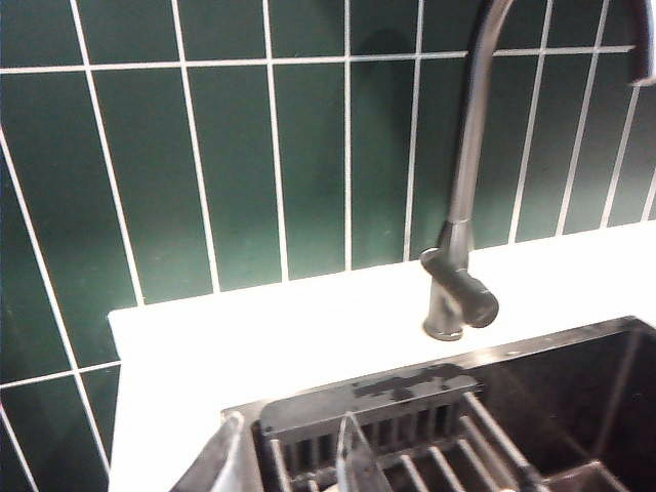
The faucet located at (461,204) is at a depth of 464mm.
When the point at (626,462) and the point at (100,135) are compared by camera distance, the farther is the point at (626,462).
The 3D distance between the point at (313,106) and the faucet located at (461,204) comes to 178mm.
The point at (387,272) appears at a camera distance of 566mm.
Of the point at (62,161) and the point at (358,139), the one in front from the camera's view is the point at (62,161).
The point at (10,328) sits 454mm from the camera.
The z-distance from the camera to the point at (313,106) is 463mm.
